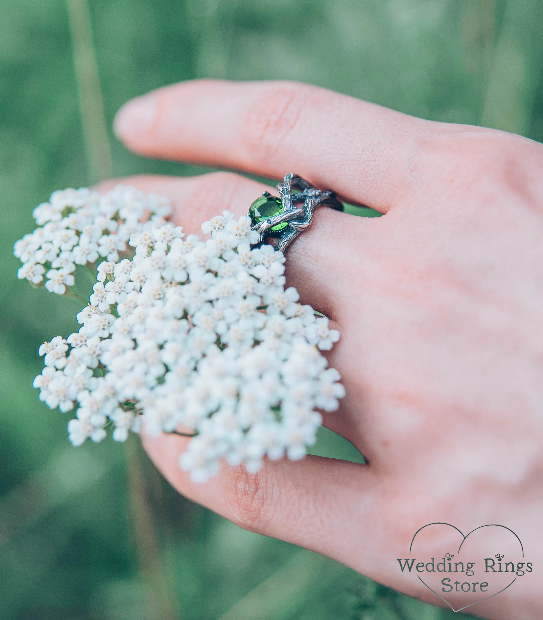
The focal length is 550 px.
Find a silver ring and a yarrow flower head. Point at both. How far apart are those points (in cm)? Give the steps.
Silver ring: pixel (287, 212), depth ≈ 12.0 cm
Yarrow flower head: pixel (179, 333), depth ≈ 10.3 cm
Offset in the image plane ≈ 3.3 cm
Depth offset = 12.0 − 10.3 = 1.7 cm
Distance = √(offset in the image plane² + depth offset²) = √(3.3² + 1.7²) = 3.7 cm
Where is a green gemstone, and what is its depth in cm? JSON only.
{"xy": [267, 211], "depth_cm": 12.1}
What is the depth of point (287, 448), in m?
0.10
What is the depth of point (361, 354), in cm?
11.4
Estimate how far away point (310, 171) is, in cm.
13.8
